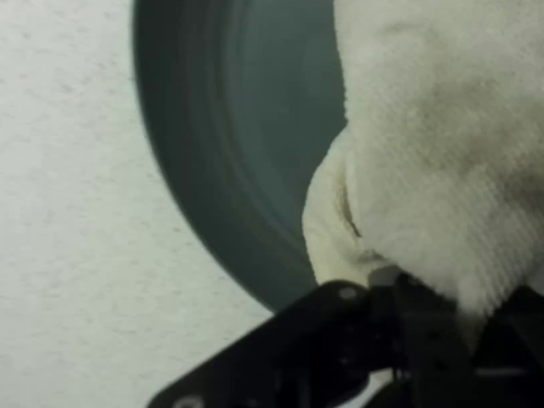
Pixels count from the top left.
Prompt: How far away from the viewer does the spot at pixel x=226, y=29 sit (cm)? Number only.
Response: 22.4

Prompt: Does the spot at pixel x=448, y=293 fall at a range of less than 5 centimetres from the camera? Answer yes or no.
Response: No

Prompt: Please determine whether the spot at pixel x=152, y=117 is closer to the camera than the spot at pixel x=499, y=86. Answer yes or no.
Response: No

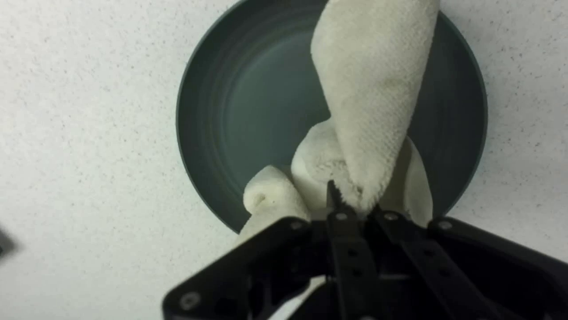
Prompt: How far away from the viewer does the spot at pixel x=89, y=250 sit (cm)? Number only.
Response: 40.3

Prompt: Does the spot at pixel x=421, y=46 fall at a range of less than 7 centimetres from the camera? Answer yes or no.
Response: No

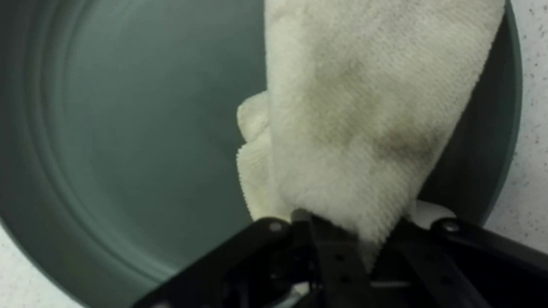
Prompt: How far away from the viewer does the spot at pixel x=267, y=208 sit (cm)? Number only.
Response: 15.0

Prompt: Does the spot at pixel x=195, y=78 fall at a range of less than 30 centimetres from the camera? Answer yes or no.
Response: Yes

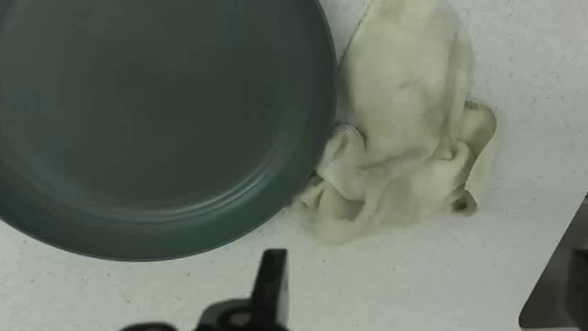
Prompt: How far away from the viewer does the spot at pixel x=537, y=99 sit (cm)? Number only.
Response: 44.7

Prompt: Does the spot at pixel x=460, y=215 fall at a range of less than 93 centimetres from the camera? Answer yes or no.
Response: Yes

